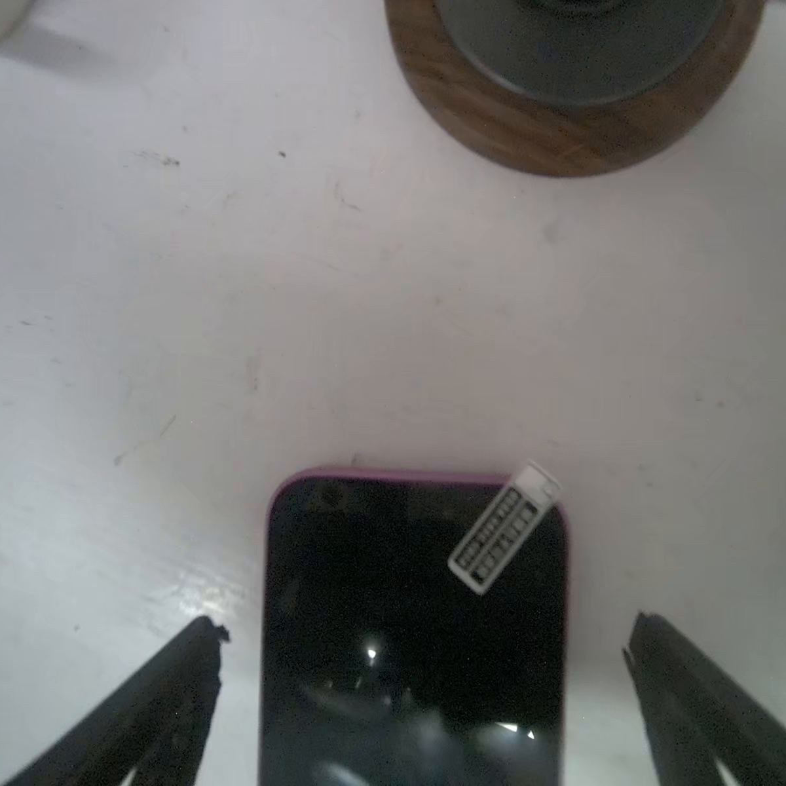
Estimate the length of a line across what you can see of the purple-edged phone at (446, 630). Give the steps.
Real size ≈ 7.2 cm
Edge pixels: (263, 626), (565, 633)
Size in the image = sqrt((565 - 263)^2 + (633 - 626)^2) = 302 px
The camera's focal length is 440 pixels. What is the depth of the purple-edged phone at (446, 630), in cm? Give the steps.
Distance from the camera = focal length * real size / size in the image = 440 * 7.2 / 302 = 10.5 cm
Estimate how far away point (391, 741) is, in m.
0.106
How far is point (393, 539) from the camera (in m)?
0.106
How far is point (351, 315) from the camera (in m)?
0.116
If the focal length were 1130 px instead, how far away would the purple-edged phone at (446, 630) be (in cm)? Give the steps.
Distance from the camera = focal length * real size / size in the image = 1130 * 7.2 / 302 = 26.9 cm
